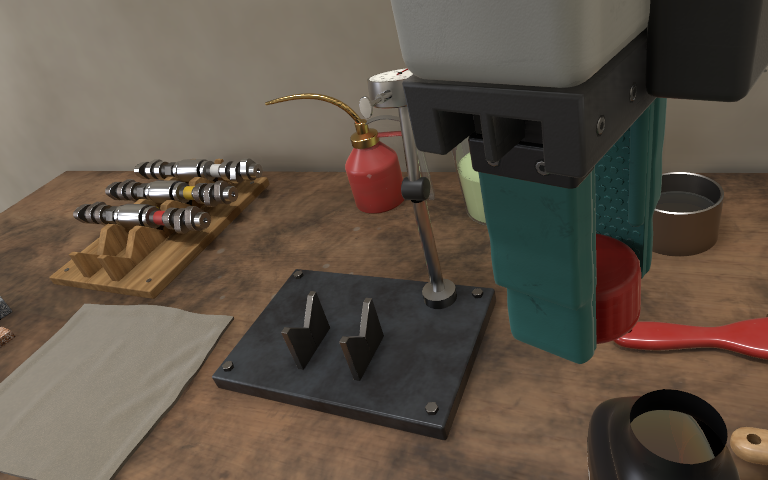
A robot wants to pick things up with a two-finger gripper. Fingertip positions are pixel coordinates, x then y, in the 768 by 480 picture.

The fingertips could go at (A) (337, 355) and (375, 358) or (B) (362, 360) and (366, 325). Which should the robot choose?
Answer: A

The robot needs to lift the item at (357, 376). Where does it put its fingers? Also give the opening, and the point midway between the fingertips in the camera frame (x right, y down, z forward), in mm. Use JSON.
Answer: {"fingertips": [[357, 327], [387, 329]], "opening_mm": 32, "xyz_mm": [-12, 88, 545]}

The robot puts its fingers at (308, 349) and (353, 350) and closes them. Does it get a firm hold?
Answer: No

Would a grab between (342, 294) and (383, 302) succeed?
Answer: No

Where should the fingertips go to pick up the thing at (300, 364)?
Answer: [[298, 313], [336, 329]]

